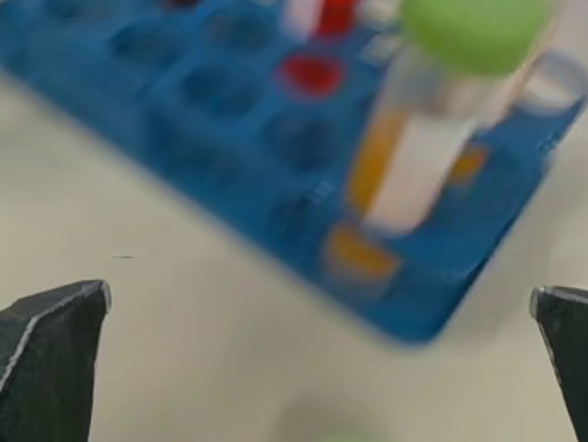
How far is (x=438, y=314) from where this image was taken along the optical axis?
234mm

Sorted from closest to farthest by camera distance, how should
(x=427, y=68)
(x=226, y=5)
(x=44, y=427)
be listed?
1. (x=44, y=427)
2. (x=427, y=68)
3. (x=226, y=5)

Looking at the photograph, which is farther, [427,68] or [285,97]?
[285,97]

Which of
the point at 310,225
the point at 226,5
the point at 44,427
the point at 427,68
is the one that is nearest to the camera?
the point at 44,427

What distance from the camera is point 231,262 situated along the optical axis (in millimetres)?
247

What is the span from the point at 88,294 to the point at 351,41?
21.1cm

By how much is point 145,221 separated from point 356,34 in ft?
0.384

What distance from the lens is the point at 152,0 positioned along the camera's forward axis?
27.8 centimetres

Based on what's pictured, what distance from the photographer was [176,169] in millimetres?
252

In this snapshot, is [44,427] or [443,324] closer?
[44,427]

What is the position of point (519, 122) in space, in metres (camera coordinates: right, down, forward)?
(0.086, -0.038, 0.257)

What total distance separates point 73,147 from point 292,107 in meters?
0.091

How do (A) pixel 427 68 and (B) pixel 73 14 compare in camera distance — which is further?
(B) pixel 73 14

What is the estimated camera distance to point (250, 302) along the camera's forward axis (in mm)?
237

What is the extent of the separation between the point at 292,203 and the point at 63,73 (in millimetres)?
110

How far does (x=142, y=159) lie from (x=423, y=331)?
0.408 ft

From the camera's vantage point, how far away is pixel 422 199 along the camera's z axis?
198mm

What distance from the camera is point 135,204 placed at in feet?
0.837

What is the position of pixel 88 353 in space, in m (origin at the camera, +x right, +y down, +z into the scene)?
(-0.028, 0.018, 0.090)

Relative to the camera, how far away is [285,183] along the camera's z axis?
229mm

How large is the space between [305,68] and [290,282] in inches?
3.34

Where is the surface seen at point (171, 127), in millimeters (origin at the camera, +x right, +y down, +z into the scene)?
(-45, -34, 245)

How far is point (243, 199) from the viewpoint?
24.2cm
